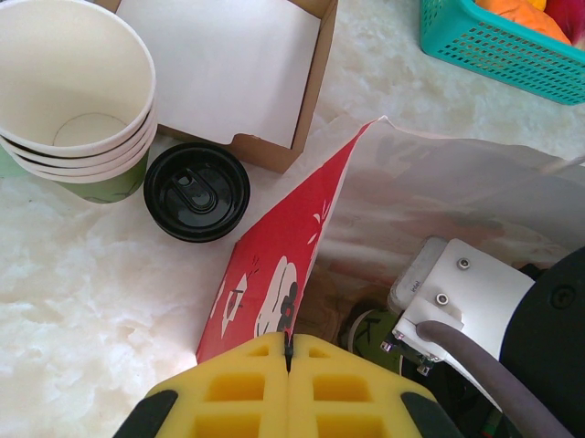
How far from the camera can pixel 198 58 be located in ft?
1.192

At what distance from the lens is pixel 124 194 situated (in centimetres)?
30.7

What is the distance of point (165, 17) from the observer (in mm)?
361

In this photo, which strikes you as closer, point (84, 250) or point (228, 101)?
point (84, 250)

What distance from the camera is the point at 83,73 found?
0.232 meters

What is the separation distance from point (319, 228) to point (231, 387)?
0.150 ft

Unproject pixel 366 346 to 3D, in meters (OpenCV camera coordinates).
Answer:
(0.063, 0.098, 0.282)

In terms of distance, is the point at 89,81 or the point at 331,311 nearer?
the point at 89,81

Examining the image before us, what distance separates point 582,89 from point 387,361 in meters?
0.500

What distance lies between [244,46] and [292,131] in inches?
4.14

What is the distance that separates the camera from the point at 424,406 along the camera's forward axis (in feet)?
0.198

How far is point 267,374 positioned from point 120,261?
280 millimetres

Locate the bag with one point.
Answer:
[274,265]

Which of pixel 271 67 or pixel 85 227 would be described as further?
pixel 271 67

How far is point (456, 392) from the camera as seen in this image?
0.185 meters

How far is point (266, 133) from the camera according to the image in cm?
37.1

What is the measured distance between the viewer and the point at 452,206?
0.165 m

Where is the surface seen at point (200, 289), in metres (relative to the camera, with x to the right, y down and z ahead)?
(-0.078, 0.062, 0.328)
